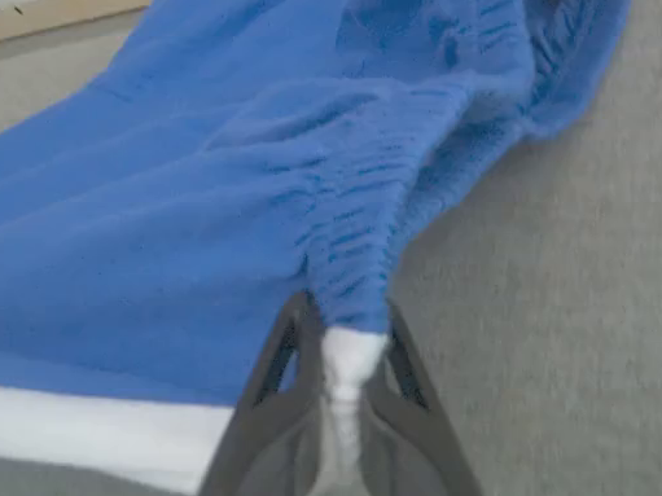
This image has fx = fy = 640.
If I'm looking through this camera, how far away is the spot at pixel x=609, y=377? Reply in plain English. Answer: The range from the camera to the spot at pixel x=609, y=377 is 16.1 cm.
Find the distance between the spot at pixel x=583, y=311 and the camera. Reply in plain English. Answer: The scene depth at the spot at pixel x=583, y=311 is 17.1 cm.
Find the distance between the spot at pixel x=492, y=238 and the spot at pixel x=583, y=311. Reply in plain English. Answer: Straight-line distance, the spot at pixel x=492, y=238 to the spot at pixel x=583, y=311: 3.5 cm.
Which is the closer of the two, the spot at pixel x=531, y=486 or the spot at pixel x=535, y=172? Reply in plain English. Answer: Weighing the spot at pixel x=531, y=486 against the spot at pixel x=535, y=172 for camera distance, the nearer is the spot at pixel x=531, y=486.
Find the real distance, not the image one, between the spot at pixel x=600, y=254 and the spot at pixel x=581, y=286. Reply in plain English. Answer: A straight line from the spot at pixel x=600, y=254 to the spot at pixel x=581, y=286 would be 1.1 cm long.
